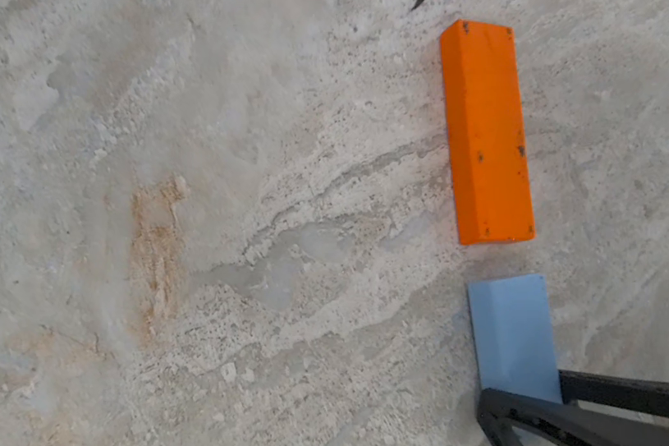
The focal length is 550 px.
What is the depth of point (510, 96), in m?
0.236
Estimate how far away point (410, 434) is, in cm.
21.8
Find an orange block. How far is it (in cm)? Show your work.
Pixel: (475, 47)
Edge pixels: (474, 22), (497, 242)
Size in pixels = sqrt((497 - 474)^2 + (242 - 22)^2) = 221 px
Physical size: about 8.8 cm
Distance from the camera = focal length * physical size / size in pixels = 550 * 8.8 / 221 = 21.9 cm
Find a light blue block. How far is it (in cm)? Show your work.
Pixel: (514, 334)
Edge pixels: (475, 347), (552, 337)
Size in pixels = sqrt((552 - 475)^2 + (347 - 337)^2) = 78 px
Physical size: about 3.3 cm
Distance from the camera = focal length * physical size / size in pixels = 550 * 3.3 / 78 = 23.3 cm
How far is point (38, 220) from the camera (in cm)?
18.4
